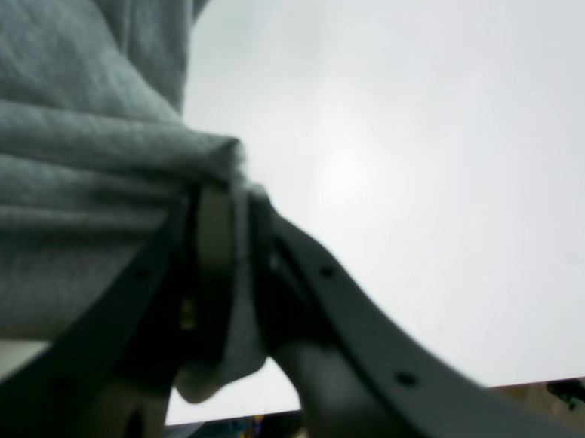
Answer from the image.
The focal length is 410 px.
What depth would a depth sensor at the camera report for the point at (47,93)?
11.3 cm.
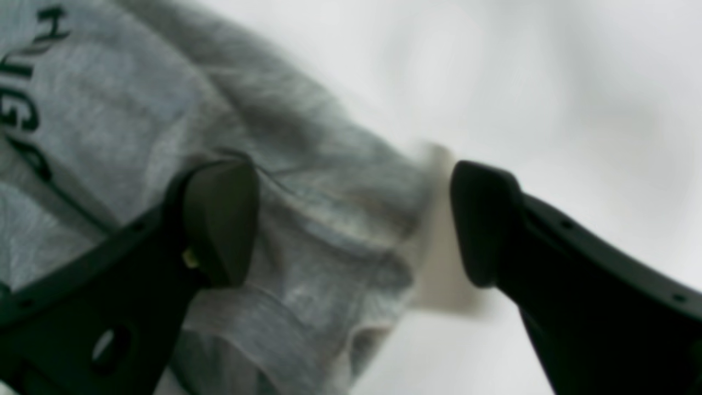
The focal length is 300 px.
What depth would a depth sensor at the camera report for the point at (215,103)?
10.0 cm.
